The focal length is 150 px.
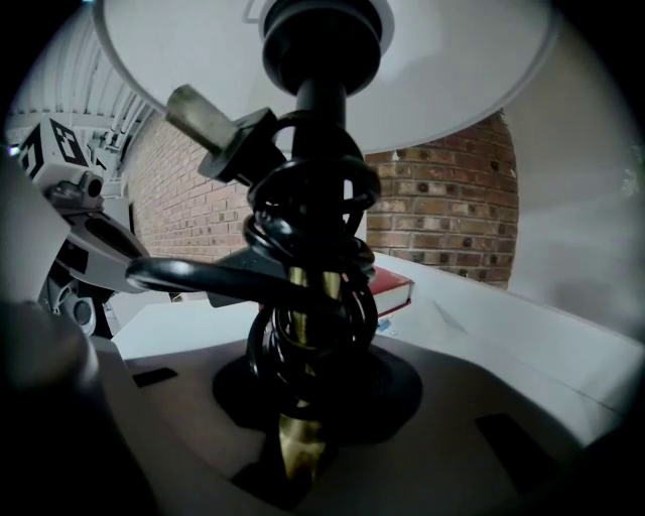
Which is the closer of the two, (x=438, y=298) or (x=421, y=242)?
(x=438, y=298)

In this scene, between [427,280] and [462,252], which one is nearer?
[427,280]

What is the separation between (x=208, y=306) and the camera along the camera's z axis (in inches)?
11.15

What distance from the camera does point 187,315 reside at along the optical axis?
245 millimetres

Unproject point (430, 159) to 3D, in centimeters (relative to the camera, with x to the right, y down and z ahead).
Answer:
(35.4, -32.0, 39.4)

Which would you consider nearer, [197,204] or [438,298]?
[438,298]

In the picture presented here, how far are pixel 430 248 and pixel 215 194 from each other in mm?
994

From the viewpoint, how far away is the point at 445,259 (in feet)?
1.485

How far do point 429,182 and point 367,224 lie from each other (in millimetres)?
256

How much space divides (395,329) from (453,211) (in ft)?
1.532

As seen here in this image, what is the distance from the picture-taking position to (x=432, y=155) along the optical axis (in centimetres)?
38.8

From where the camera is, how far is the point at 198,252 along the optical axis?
0.795 meters

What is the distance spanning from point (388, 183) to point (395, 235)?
0.571ft

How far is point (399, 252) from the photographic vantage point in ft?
1.626

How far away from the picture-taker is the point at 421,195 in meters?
0.433

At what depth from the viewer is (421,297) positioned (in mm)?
247

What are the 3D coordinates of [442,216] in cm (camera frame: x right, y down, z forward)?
(39.9, -13.4, 42.7)

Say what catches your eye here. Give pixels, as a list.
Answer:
- black cord [312, 232]
- brass stem [291, 422]
